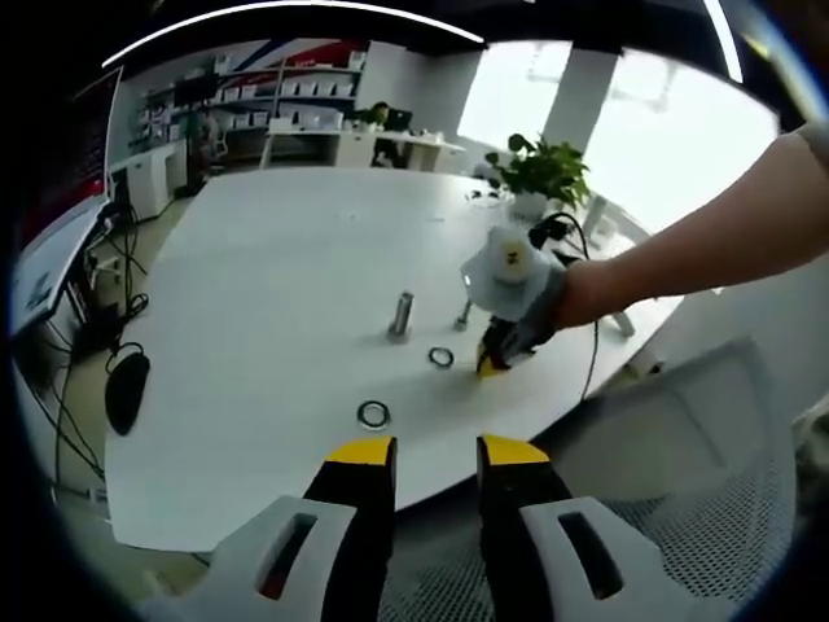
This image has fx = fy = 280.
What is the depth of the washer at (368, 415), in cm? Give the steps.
True size: about 3.5 cm
Edge pixels: (356, 415), (389, 415)
Size in the image = 389 - 356 = 33 px
Depth = focal length * true size / size in the image = 280 * 3.5 / 33 = 29.7 cm
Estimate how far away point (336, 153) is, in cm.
242.5
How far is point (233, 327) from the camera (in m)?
0.30
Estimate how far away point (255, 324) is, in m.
0.32
